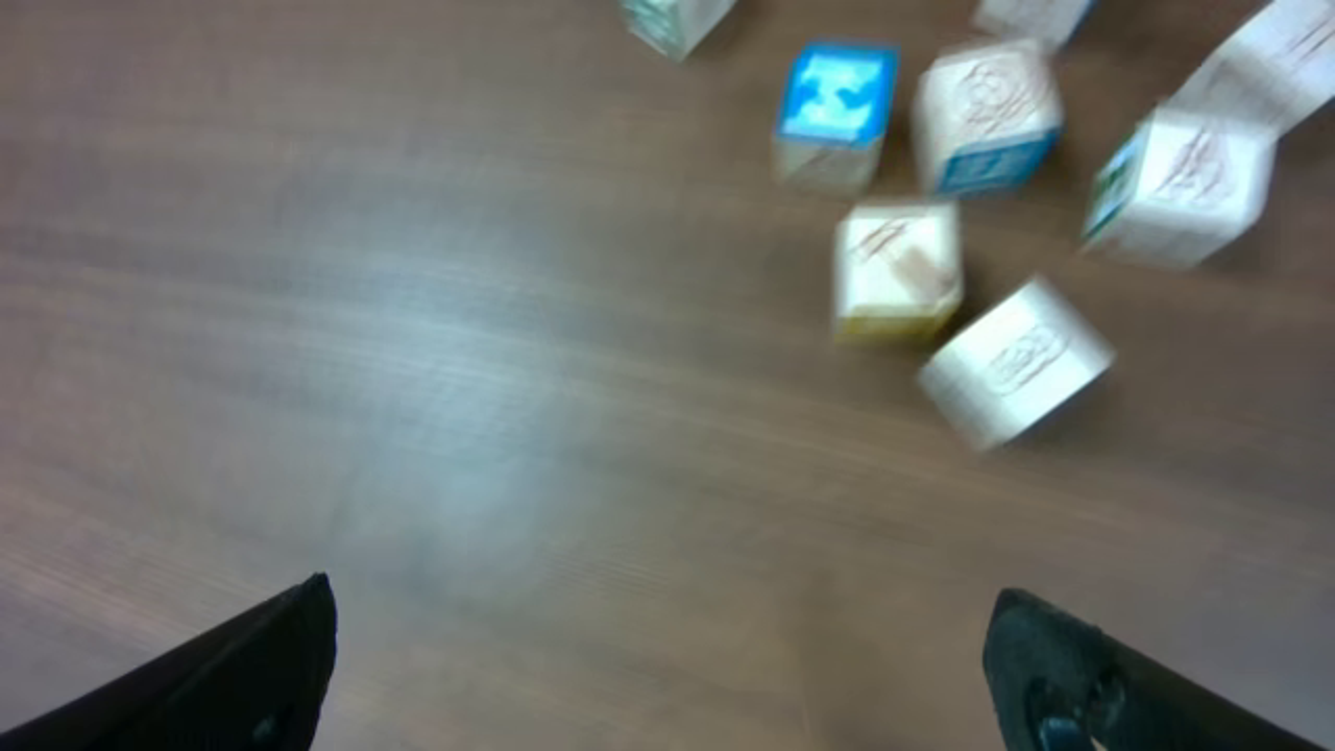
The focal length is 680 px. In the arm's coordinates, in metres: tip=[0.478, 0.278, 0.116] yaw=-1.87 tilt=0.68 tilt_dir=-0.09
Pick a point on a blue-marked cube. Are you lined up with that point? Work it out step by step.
Blue-marked cube: at (841, 82)
Spot straight below the gripper: (727, 575)
Offset right in the picture ≈ 0.040 m
Offset up in the picture ≈ 0.147 m
Picture right, in the arm's axes = (cos(yaw), sin(yaw)) = (cos(-1.87), sin(-1.87)) = (-0.295, -0.956)
Picture up, in the arm's axes = (-sin(yaw), cos(yaw)) = (0.956, -0.295)
Move = offset right * picture right + offset up * picture up = 0.040 * (-0.295, -0.956) + 0.147 * (0.956, -0.295) = (0.129, -0.082) m
New position = tip + move = (0.478, 0.278) + (0.129, -0.082) = (0.607, 0.196) m
Distance to move = sqrt(0.129^2 + (-0.082)^2) = 0.153 m
Lined up (within 0.02 m)? 0.153 >= 0.02, so no
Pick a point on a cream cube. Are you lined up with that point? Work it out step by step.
Cream cube: at (1031, 353)
Spot straight below the gripper: (727, 575)
Offset right in the picture ≈ 0.085 m
Offset up in the picture ≈ 0.060 m
Picture right, in the arm's axes = (cos(yaw), sin(yaw)) = (cos(-1.87), sin(-1.87)) = (-0.295, -0.956)
Picture up, in the arm's axes = (-sin(yaw), cos(yaw)) = (0.956, -0.295)
Move = offset right * picture right + offset up * picture up = 0.085 * (-0.295, -0.956) + 0.060 * (0.956, -0.295) = (0.032, -0.099) m
New position = tip + move = (0.478, 0.278) + (0.032, -0.099) = (0.510, 0.179) m
Distance to move = sqrt(0.032^2 + (-0.099)^2) = 0.104 m
Lined up (within 0.02 m)? 0.104 >= 0.02, so no
